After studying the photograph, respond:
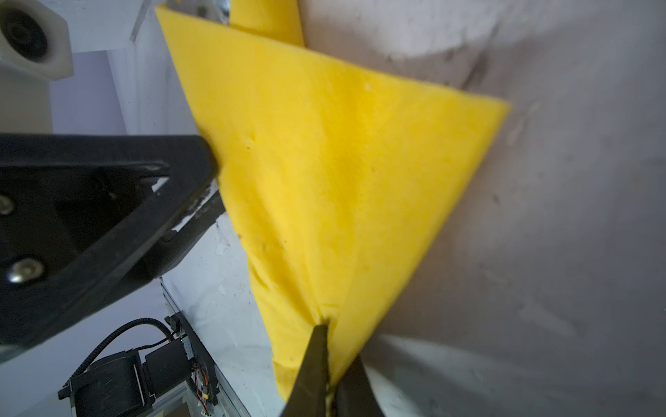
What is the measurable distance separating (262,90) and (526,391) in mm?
101

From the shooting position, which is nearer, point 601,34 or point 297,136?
point 601,34

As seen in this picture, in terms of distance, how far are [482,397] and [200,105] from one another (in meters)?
0.126

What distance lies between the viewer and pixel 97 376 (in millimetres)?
301

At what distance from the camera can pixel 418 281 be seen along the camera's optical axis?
71mm

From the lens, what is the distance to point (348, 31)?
0.214 ft

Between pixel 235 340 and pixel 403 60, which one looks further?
pixel 235 340

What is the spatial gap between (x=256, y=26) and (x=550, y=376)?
11.2 cm

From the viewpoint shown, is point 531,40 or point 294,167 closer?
point 531,40

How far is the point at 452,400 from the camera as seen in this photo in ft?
0.234

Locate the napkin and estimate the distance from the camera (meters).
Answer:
(342, 144), 0.060 meters

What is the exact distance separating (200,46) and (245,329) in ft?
0.624

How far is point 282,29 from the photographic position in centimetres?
7.2

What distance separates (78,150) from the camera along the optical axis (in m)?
0.078

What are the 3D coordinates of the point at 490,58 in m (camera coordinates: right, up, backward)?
(0.033, 0.027, -0.047)

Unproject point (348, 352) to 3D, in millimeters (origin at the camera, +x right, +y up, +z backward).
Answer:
(6, -46, -75)

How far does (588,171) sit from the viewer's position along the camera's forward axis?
4.2 cm

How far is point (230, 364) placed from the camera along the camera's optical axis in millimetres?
253
